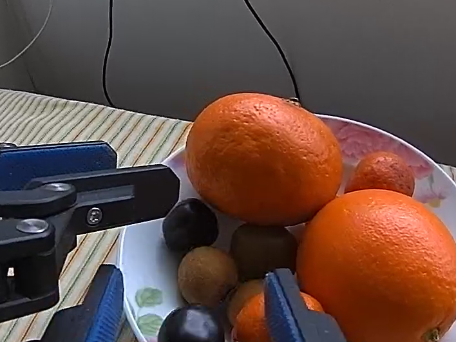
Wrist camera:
What's farther from the viewpoint: the small dark fruit near (x=192, y=225) or the big orange near (x=263, y=161)?
The small dark fruit.
Tell me the width of the big orange near (x=263, y=161) in the real world. Round it.
About 7 cm.
How far does the floral white plate lie from the point of view of this shot? Round it.
About 18 cm.
